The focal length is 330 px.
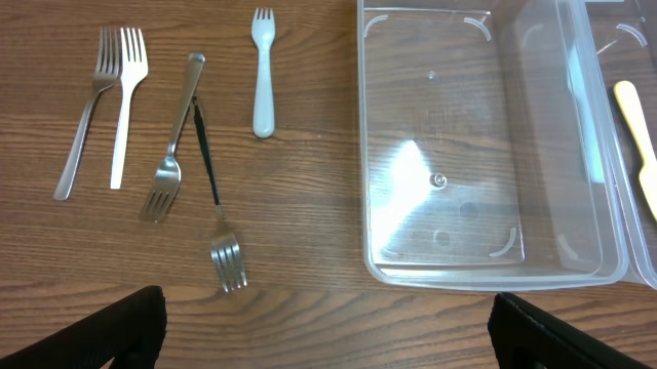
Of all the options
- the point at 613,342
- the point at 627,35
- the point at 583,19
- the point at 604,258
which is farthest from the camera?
the point at 627,35

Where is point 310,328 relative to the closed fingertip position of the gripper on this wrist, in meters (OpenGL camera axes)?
(-0.016, -0.096, -0.206)

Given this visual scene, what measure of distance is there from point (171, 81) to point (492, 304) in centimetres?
39.4

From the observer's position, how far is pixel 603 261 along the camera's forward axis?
0.24 metres

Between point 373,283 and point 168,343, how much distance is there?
19.1 cm

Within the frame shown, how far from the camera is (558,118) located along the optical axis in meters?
0.36

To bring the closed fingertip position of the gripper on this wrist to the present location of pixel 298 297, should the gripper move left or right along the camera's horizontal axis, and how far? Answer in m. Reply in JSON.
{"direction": "left", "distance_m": 0.028}

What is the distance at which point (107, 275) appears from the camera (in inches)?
11.98

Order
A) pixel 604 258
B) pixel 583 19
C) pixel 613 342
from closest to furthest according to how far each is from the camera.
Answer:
pixel 604 258 < pixel 583 19 < pixel 613 342

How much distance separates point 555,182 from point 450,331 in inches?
7.46

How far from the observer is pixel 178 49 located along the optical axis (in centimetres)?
36.3

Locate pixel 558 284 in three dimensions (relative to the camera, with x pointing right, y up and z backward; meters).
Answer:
(0.156, -0.067, -0.225)

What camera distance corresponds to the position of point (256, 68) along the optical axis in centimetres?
36.2

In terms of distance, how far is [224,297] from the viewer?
304 mm

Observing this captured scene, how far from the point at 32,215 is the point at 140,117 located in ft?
0.44

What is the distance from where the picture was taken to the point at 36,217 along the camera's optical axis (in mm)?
314

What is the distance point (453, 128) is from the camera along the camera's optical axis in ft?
1.16

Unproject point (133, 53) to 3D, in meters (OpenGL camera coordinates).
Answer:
(-0.211, 0.143, -0.357)

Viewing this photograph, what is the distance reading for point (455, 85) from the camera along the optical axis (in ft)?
1.20

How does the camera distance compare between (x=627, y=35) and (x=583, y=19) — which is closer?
(x=583, y=19)

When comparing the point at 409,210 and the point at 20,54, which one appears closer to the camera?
the point at 409,210

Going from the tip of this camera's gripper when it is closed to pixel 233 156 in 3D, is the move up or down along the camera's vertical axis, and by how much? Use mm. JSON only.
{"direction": "up", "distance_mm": 63}

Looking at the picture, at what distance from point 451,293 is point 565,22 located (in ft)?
0.86

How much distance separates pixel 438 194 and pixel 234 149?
21.2cm

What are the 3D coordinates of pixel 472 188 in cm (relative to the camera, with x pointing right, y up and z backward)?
(14.6, -0.2, -33.9)

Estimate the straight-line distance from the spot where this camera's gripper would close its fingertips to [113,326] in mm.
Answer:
52
